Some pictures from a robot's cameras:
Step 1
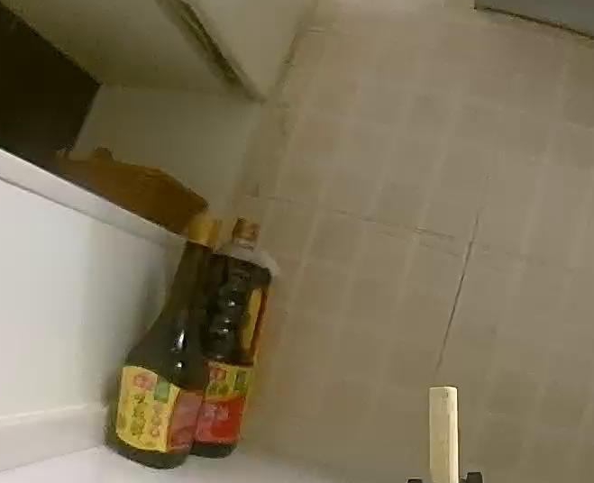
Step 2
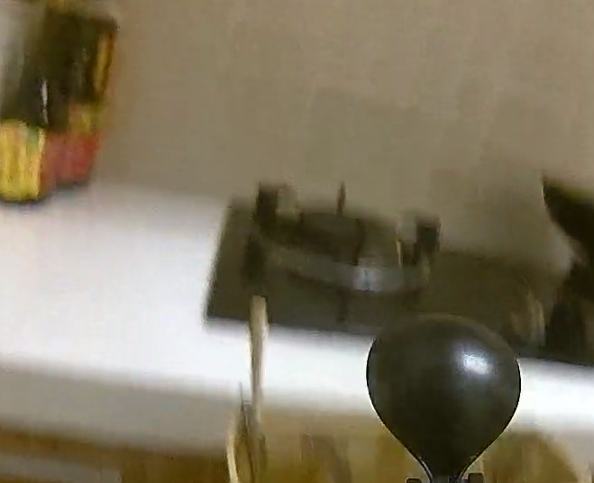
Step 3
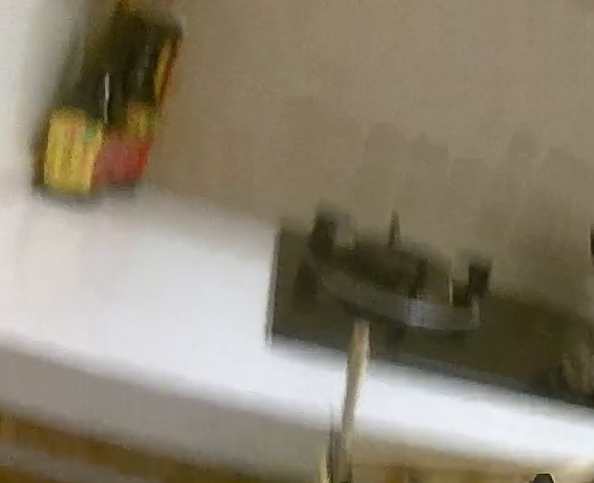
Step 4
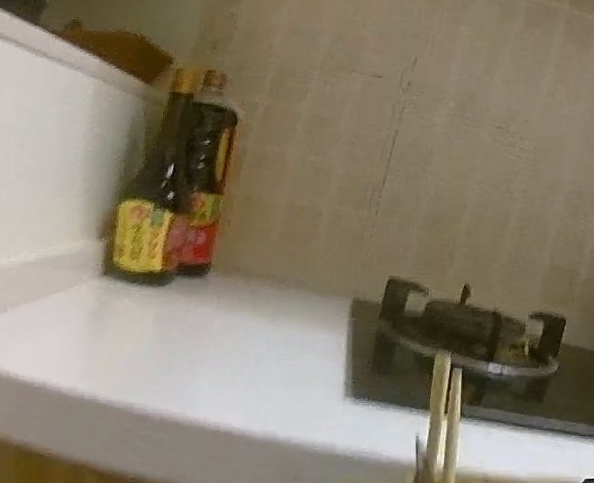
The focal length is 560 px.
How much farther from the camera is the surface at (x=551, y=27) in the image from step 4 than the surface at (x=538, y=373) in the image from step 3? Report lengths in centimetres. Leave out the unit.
33.4
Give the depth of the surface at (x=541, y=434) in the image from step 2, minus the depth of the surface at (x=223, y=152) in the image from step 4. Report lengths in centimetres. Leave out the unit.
-52.6
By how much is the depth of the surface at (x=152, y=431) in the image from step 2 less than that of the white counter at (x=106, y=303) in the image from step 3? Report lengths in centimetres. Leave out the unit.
6.1
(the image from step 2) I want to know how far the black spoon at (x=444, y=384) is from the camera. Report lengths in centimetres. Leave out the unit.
12.1
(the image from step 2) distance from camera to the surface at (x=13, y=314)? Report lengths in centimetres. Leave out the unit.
39.1
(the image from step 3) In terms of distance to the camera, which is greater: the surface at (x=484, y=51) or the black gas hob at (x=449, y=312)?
surface at (x=484, y=51)
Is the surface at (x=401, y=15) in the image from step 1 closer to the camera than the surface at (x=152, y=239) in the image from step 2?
no
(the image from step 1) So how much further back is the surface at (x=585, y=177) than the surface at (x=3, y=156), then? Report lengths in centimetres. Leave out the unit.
34.9
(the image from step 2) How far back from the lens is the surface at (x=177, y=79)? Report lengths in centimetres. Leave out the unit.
86.3
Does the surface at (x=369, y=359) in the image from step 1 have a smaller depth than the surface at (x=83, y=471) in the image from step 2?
no
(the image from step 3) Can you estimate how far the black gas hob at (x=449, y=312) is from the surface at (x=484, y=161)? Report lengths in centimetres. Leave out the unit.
39.1
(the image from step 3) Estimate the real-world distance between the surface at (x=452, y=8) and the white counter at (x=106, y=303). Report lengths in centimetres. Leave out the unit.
71.5
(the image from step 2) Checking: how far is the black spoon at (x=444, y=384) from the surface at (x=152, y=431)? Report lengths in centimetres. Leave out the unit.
28.3
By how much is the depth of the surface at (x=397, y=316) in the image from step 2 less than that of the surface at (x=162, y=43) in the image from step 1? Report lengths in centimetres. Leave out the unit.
22.2
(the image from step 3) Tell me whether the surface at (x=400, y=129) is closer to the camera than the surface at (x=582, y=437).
no
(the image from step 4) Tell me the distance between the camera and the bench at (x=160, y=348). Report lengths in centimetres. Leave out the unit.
46.1
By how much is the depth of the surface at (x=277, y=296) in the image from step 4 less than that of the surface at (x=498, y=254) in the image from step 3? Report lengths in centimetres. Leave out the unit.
16.6
